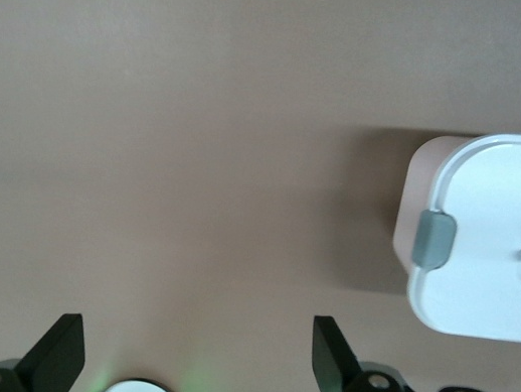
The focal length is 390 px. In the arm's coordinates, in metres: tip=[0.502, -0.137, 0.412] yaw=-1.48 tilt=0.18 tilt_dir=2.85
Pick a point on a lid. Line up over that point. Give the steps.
Lid: at (475, 280)
Where the gripper would land: (234, 157)
Gap right in the picture: about 0.274 m
Gap up in the picture: about -0.113 m
Picture right, in the arm's axes = (cos(yaw), sin(yaw)) = (cos(-1.48), sin(-1.48)) = (0.091, -0.996)
Picture up, in the arm's axes = (-sin(yaw), cos(yaw)) = (0.996, 0.091)
Move = gap right * picture right + gap up * picture up = 0.274 * (0.091, -0.996) + (-0.113) * (0.996, 0.091) = (-0.088, -0.283) m
Goal = tip + move = (0.502, -0.137) + (-0.088, -0.283) = (0.414, -0.420) m
Distance to move = sqrt((-0.088)^2 + (-0.283)^2) = 0.296 m
Lined up already (within 0.02 m)? 0.296 >= 0.02, so no
